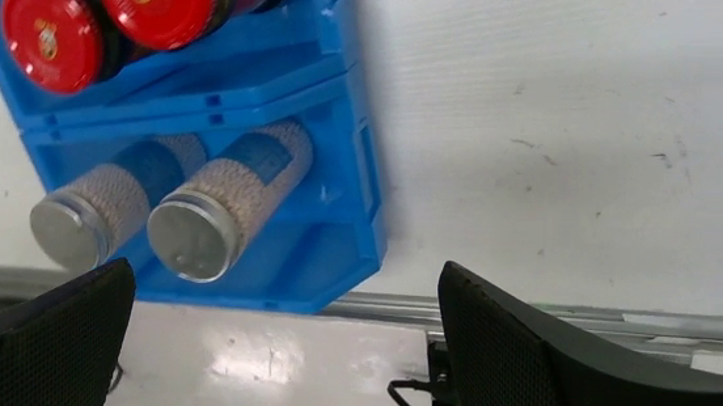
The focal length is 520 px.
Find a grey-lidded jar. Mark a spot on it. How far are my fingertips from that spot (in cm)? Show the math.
Where the fingertips would meet: at (285, 271), depth ≈ 14.9 cm
Grey-lidded jar: at (206, 223), depth ≈ 29.9 cm
Ahead = object depth - fingertip depth = 29.9 - 14.9 = 15.0 cm
Right of the fingertips ≈ -5.2 cm
Down from the fingertips ≈ -1.2 cm
Distance = √(ahead² + right² + down²) = √(15.0² + (-5.2)² + (-1.2)²) = 15.9 cm
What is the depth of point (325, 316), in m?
0.511
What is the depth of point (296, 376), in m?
0.565
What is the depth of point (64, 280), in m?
0.637
